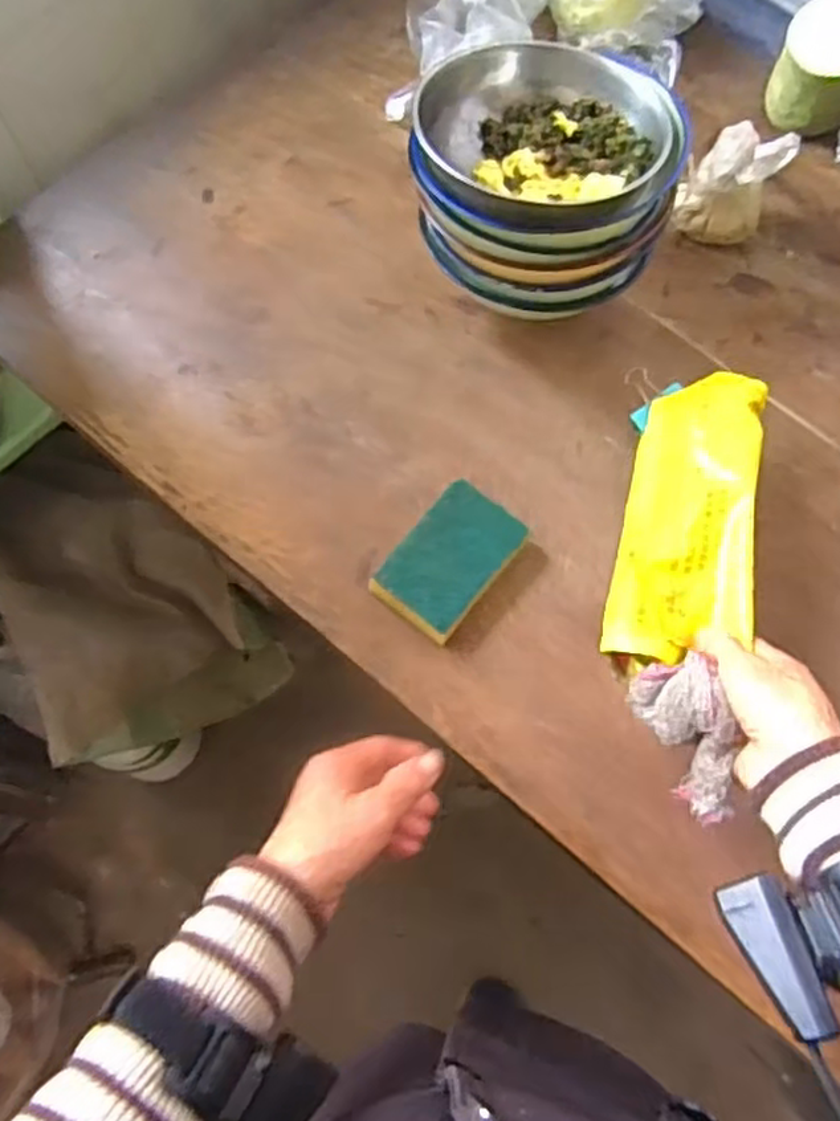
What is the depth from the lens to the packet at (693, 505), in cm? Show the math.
Edge pixels: (691, 384), (675, 665)
Actual size parallel to the image plane ≈ 17.9 cm
Size in pixels = √((691 − 675)² + (665 − 384)²) = 281 px
Focal length ≈ 840 px
Distance from the camera = focal length × actual size ÷ size in pixels = 840 × 17.9 ÷ 281 = 53.5 cm
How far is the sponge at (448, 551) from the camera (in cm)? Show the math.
Edge pixels: (494, 502), (403, 616)
Actual size parallel to the image plane ≈ 10.4 cm
Size in pixels = √((494 − 403)² + (616 − 502)²) = 146 px
Distance from the camera = focal length × actual size ÷ size in pixels = 840 × 10.4 ÷ 146 = 59.8 cm
